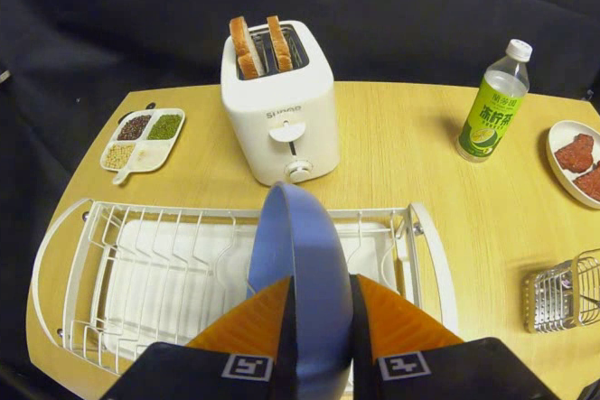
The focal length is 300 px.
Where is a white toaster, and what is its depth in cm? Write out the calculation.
Position in the image: (281, 108)
Endpoints: (228, 114), (334, 93)
Size in the image = sqrt((334 - 228)^2 + (114 - 93)^2) = 108 px
Real size ≈ 11.5 cm
Distance = focal length * real size / size in the image = 300 * 11.5 / 108 = 31.9 cm
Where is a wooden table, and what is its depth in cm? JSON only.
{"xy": [427, 149], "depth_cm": 46.0}
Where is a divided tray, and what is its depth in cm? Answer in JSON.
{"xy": [145, 138], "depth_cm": 45.3}
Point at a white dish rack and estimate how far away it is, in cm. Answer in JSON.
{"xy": [147, 274], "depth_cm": 29.4}
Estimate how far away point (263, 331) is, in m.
0.087
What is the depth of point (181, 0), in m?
0.435
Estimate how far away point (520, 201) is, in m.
0.377
